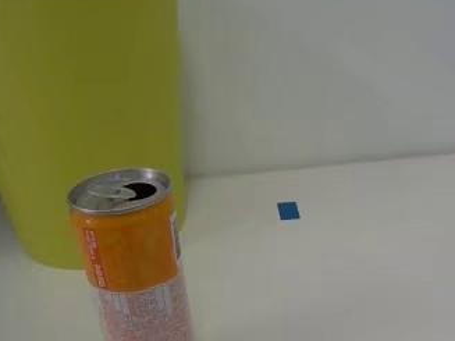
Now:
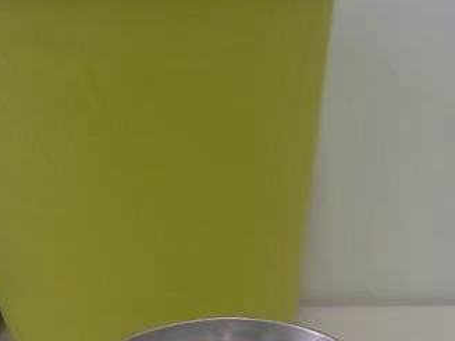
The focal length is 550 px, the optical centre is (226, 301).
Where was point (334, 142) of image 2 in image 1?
[200, 57]
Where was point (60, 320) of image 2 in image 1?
[33, 174]
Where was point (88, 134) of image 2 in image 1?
[39, 55]
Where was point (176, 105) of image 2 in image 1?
[85, 35]
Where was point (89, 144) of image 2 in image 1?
[41, 61]
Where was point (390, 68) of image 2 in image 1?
[230, 1]
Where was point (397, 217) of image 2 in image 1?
[252, 107]
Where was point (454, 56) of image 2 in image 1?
out of view
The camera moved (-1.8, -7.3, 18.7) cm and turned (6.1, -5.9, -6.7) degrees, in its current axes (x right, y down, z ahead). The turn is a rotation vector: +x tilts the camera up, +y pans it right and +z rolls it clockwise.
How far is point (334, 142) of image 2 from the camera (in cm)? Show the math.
Same point in image 1: (200, 57)
Lens distortion: small
Without the rotation = (200, 57) rotated by (-6.1, 5.9, 6.7) degrees = (281, 125)
Parallax in x = 281 - 334 = -53 px
Pixels from centre = 281 - 226 = 55 px
Depth = (focal length * move right - pixels from centre * move ahead) / parallax = (550 * (-1.8) - 55 * 18.7) / (-53) = (-990 - 1028.5) / (-53) = -2018.5 / (-53) = 38.1 cm
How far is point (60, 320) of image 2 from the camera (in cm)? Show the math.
Same point in image 1: (33, 174)
Lens distortion: small
Without the rotation = (33, 174) rotated by (-6.1, 5.9, 6.7) degrees = (110, 220)
Parallax in y = 220 - 320 = -100 px
Pixels from centre = 220 - 301 = -81 px
Depth = (focal length * move down - pixels from centre * move ahead) / parallax = (550 * (-7.3) - (-81) * 18.7) / (-100) = (-4015 - (-1514.7)) / (-100) = -2500.3 / (-100) = 25.0 cm
